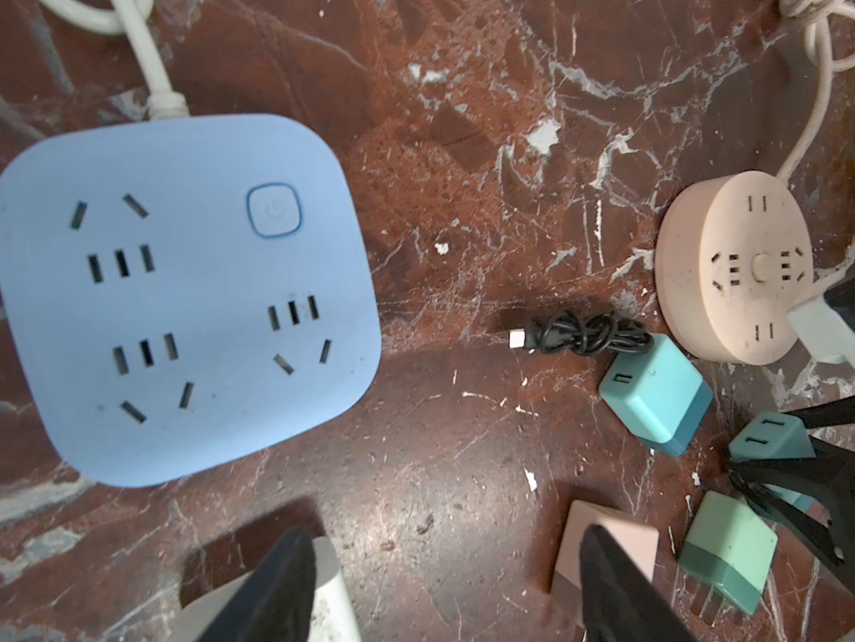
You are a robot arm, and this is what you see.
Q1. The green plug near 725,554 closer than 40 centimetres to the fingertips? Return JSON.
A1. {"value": true}

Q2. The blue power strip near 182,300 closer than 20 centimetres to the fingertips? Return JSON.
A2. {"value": true}

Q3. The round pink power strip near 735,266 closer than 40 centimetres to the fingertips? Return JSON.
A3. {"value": true}

